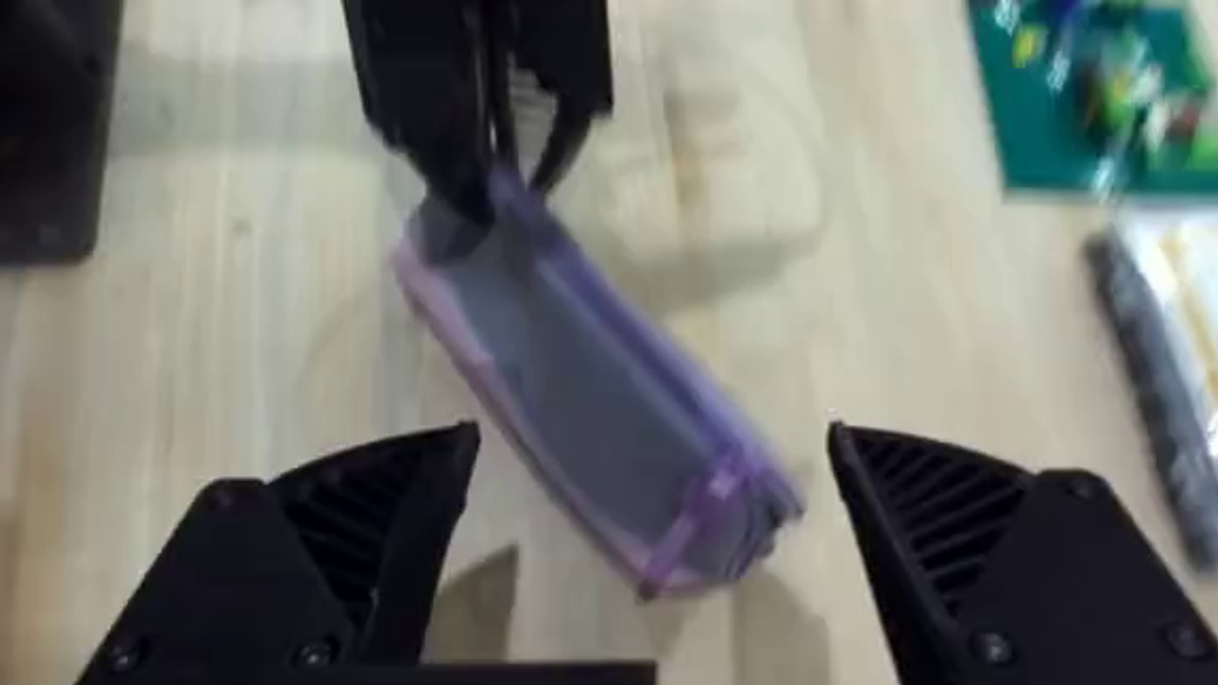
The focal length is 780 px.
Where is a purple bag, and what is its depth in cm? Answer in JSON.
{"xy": [640, 445], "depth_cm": 29.0}
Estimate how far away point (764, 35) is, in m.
0.471
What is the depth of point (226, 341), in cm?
36.7
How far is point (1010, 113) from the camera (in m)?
0.471
